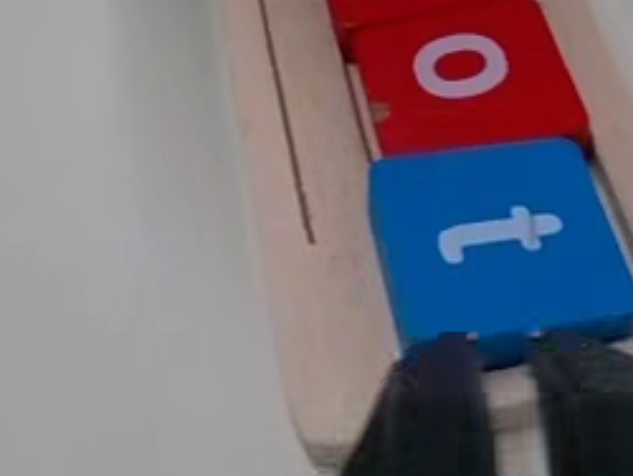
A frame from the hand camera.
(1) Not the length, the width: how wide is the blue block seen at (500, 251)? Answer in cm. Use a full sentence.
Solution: Side to side, the width of the blue block seen at (500, 251) is about 2.8 centimeters.
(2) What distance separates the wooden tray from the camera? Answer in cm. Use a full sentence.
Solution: The z-distance from the camera to the wooden tray is 14.6 centimeters.
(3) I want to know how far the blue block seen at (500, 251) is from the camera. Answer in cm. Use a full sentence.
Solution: From where the picture was taken, the blue block seen at (500, 251) is about 11.9 centimeters away.
